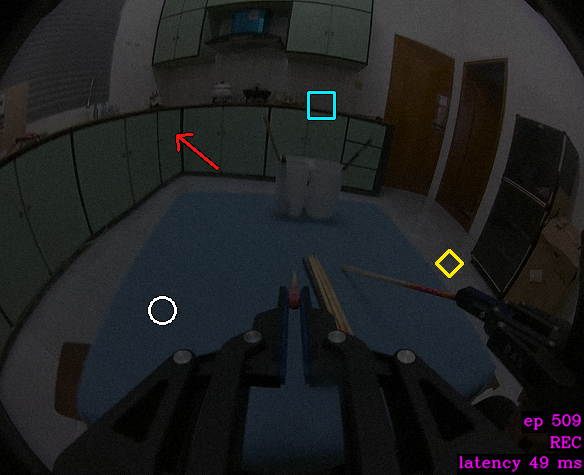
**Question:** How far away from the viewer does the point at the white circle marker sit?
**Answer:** 0.25 metres

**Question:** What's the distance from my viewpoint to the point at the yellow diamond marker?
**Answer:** 1.32 metres

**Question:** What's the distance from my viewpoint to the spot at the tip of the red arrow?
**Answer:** 1.88 metres

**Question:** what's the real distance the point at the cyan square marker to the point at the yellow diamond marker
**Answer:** 2.07 metres

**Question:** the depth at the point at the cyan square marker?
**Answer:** 2.20 metres

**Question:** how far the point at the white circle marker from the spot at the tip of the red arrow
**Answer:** 2.24 metres

